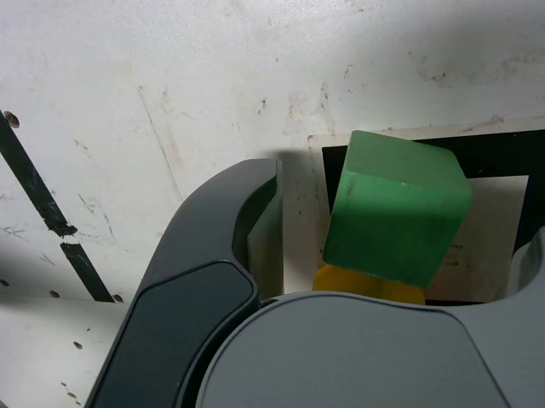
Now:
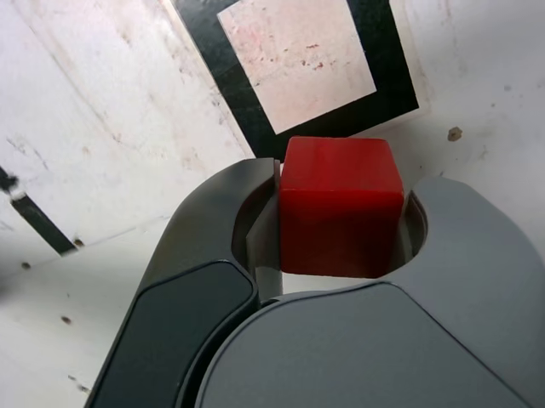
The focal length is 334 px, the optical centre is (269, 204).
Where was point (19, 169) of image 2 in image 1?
[81, 223]
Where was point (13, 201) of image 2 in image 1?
[63, 243]
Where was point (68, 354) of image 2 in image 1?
[68, 368]
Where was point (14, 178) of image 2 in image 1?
[73, 228]
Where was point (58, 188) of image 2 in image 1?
[116, 252]
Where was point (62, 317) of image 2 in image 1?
[75, 342]
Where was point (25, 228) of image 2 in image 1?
[66, 267]
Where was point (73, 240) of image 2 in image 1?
[113, 294]
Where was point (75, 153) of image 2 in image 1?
[148, 233]
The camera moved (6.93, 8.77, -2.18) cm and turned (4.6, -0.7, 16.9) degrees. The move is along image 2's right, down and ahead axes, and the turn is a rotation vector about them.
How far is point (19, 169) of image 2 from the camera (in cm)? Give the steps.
Match in image 1: (81, 223)
Lens distortion: small
With the camera's turn undone = (81, 223) rotated by (-4.6, 0.7, -16.9) degrees = (101, 303)
Shift in y = 303 - 169 = 134 px
Pixels from centre = 303 - 204 = 99 px
Depth = (focal length * move down - pixels from centre * move ahead) / shift = (334 * 8.77 - 99 * (-2.18)) / 134 = (2929.18 - (-215.82)) / 134 = 3145 / 134 = 23.5 cm
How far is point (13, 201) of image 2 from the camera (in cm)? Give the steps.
Match in image 1: (63, 243)
Lens distortion: small
With the camera's turn undone = (63, 243) rotated by (-4.6, 0.7, -16.9) degrees = (89, 328)
Shift in y = 328 - 201 = 127 px
Pixels from centre = 328 - 204 = 124 px
Depth = (focal length * move down - pixels from centre * move ahead) / shift = (334 * 8.77 - 124 * (-2.18)) / 127 = (2929.18 - (-270.32)) / 127 = 3199.5 / 127 = 25.2 cm
